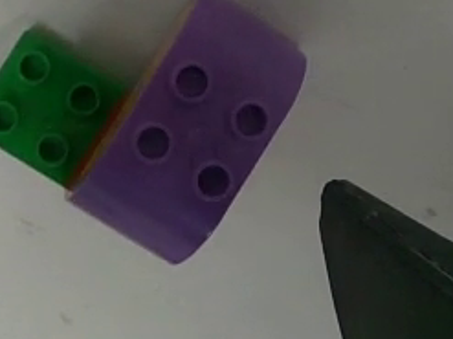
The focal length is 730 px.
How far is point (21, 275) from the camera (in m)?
0.279
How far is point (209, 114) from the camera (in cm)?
16.5
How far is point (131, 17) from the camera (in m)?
0.196
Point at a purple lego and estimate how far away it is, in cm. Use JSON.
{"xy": [189, 134], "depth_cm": 16.5}
